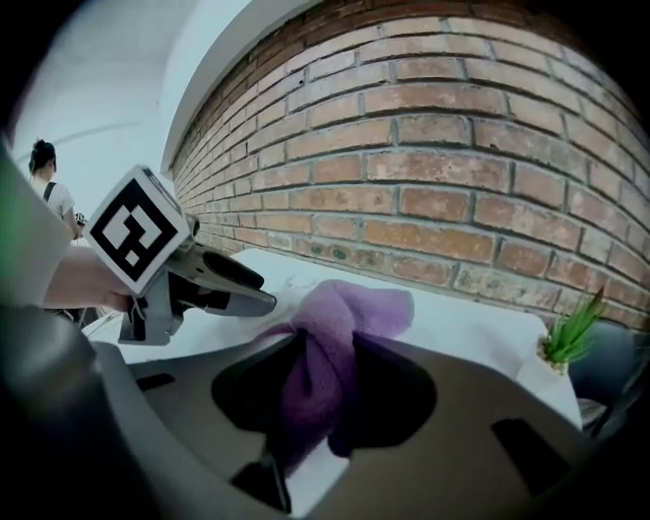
**Question:** please estimate depth for the cloth at 331,330
**Answer:** I'd say 8 centimetres.

**Question:** i need the depth for the point at 463,243
**Answer:** I'd say 20 centimetres.

**Question:** Please tell me the depth of the point at 380,241 as seen from the camera.
**Answer:** The point at 380,241 sits about 28 centimetres away.

**Question:** closer one? the point at 339,215 / the point at 372,143
**Answer:** The point at 372,143 is nearer the lens.

**Question:** Which of the point at 290,243 and the point at 249,330 is at the greater distance from the camera?
**Answer:** The point at 290,243 is further away.

**Question:** Tell me the distance from the viewpoint to the point at 354,218.
**Answer:** It's 29 centimetres away.

**Question:** Distance of the cloth at 331,330 relative to the point at 339,215?
**Answer:** It's about 26 centimetres.

**Question:** I need the actual distance from the point at 249,330 to the point at 463,243, not the on-screen one.
**Answer:** 36 centimetres

